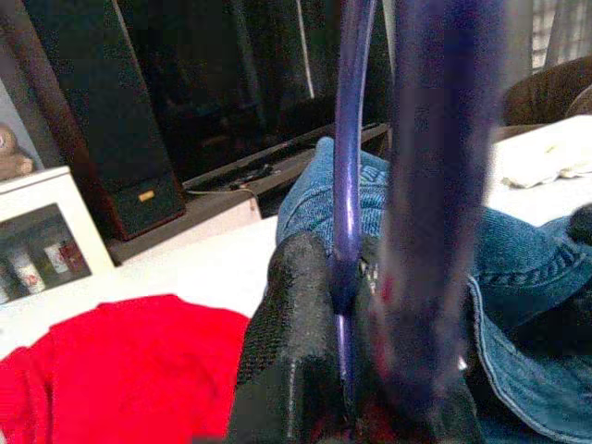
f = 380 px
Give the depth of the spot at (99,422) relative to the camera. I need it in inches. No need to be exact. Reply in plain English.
12 inches from the camera.
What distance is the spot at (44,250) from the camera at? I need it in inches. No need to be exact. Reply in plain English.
About 43 inches from the camera.
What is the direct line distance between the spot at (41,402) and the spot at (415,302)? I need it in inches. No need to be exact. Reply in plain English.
They're about 16 inches apart.
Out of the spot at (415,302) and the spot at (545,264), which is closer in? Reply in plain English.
The spot at (415,302) is closest.
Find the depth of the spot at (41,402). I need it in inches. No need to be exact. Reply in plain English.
13 inches from the camera.
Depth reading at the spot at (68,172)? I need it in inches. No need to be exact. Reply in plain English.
41 inches or so.
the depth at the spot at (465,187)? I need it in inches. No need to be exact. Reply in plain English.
Roughly 2 inches from the viewpoint.
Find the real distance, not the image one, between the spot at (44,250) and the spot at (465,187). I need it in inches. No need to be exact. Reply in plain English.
Estimated: 50 inches.
